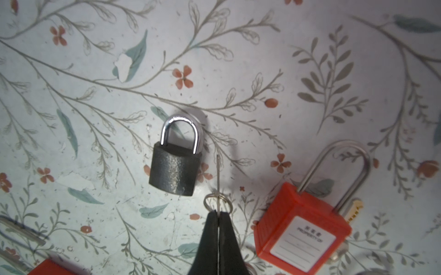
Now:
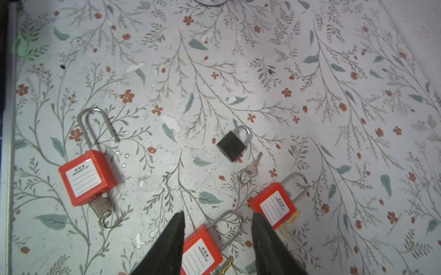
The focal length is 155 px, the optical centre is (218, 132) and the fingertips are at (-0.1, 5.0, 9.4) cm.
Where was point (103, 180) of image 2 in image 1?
out of view
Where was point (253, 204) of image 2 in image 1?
[261, 253]
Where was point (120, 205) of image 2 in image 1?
out of view
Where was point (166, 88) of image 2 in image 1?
[23, 132]
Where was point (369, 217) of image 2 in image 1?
out of view
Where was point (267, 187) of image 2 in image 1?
[277, 197]
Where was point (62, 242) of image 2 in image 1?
out of view
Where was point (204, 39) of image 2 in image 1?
out of view
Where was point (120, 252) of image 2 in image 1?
out of view
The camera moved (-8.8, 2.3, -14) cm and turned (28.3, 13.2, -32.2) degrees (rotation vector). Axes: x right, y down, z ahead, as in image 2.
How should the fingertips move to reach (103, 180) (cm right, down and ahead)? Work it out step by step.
Same point in image 1: out of view, so can't triangulate
Estimated depth ≈ 17.2 cm
Right of the camera ≈ -12.9 cm
Down from the camera ≈ 5.0 cm
From the fingertips = (right, down, depth) − fingertips = (-12.9, 5.0, 17.2) − (-0.1, 5.0, 9.4) = (-12.8, 0.0, 7.8) cm
Is that point where the fingertips would close? no
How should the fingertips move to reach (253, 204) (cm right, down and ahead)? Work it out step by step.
Same point in image 1: (261, 253)
Lens distortion: small
With the camera's turn undone = (261, 253) rotated by (-28.3, -13.2, 32.2) degrees = (70, 488)
Parallax in y = 488 − 204 = 284 px
Pixels from centre = 488 − 132 = 356 px
Depth = (focal length × move down − pixels from centre × move ahead) / parallax = (155 × 2.3 − 356 × (-14)) / 284 = (356.5 − (-4984)) / 284 = 5340.5 / 284 = 18.8 cm
Right of the camera ≈ 4.3 cm
Down from the camera ≈ 8.2 cm
From the fingertips = (right, down, depth) − fingertips = (4.3, 8.2, 18.8) − (-0.1, 5.0, 9.4) = (4.4, 3.2, 9.4) cm
Is that point where the fingertips would close? no
